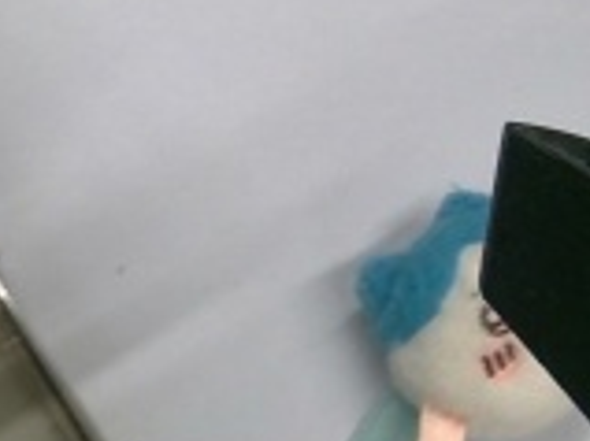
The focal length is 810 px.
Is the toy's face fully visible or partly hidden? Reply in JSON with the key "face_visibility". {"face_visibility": "partly hidden"}
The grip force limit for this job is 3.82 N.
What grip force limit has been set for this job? 3.82 N
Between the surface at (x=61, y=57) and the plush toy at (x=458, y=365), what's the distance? 15.3 centimeters or so.
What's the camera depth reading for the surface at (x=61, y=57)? Estimated at 25.4 centimeters.
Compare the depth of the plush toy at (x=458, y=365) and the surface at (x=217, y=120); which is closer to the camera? The plush toy at (x=458, y=365), I think.
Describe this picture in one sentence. A soft toy with blue hair and a pale face lies on a plain light grey-white surface, partly covered from view by a dark gripper part at the right.
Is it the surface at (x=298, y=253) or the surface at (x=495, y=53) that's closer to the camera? The surface at (x=298, y=253), it seems.
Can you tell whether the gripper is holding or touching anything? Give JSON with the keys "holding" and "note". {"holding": "unclear", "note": "the dark jaw overlaps the toy in view, but contact can't be confirmed"}
